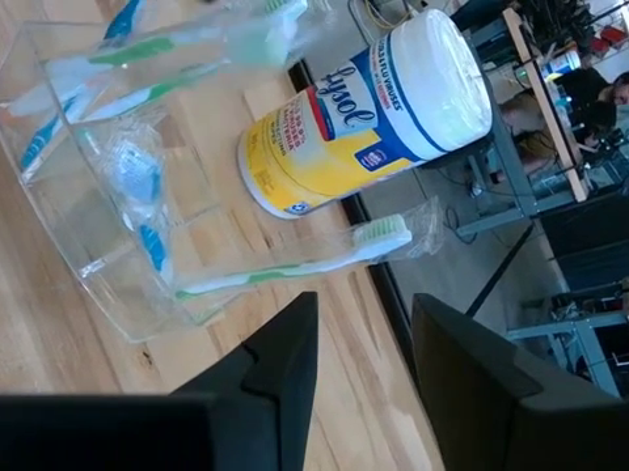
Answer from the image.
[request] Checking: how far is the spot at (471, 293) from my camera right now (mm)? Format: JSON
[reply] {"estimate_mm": 3012}
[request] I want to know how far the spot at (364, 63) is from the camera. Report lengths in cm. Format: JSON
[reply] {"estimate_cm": 32}
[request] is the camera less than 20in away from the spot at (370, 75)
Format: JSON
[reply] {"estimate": true}
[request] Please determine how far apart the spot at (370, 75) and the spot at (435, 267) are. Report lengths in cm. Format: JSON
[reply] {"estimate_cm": 255}
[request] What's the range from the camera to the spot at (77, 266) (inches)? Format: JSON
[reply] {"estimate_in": 11}
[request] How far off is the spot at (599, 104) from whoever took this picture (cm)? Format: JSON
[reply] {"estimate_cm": 270}
